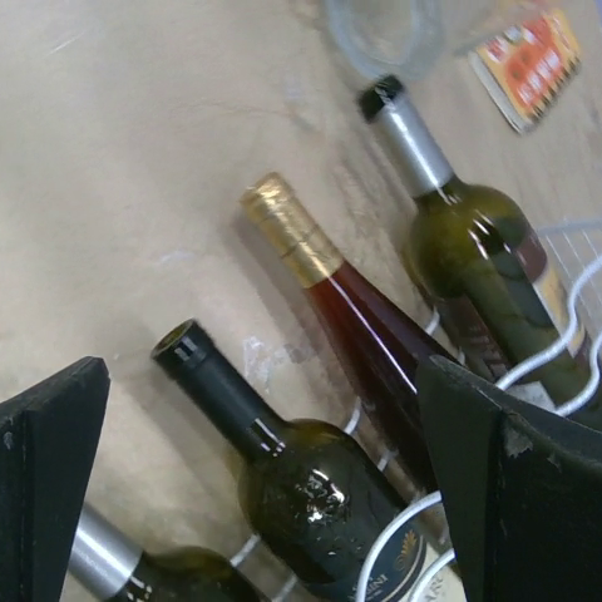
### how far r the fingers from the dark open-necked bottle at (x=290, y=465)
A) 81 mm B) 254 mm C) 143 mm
C

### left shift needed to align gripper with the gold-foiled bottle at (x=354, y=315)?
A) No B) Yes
A

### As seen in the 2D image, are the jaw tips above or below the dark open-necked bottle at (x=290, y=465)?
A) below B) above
B

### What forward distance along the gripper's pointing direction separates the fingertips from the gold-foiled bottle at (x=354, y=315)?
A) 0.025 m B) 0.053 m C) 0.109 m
C

